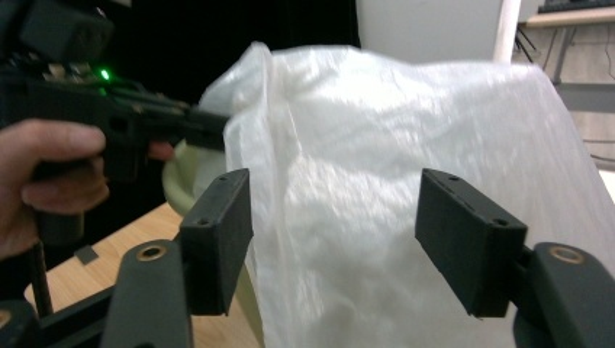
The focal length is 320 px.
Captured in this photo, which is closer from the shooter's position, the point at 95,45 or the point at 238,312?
the point at 95,45

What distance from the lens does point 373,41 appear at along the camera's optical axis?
184.6cm

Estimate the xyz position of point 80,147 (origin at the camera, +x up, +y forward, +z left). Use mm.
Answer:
(14, 164, 118)

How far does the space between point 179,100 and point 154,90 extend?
0.11 m

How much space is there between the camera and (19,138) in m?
0.15

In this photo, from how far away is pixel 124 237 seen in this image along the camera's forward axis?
0.49 metres

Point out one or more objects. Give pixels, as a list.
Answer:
- bag (377,145)

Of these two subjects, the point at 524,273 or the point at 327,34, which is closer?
the point at 524,273

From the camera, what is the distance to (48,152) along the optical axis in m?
0.16

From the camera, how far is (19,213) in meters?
0.20

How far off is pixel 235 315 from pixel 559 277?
0.33 meters

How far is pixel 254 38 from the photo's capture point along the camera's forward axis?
4.861ft

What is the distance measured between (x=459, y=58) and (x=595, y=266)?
1.85m

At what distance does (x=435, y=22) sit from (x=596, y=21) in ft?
2.18

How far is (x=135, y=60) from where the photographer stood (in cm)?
109.0

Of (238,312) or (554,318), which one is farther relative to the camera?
(238,312)

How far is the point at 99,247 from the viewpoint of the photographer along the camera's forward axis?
18.70 inches

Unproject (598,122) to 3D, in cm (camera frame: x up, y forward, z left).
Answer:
(31.6, 194.4, -180.8)
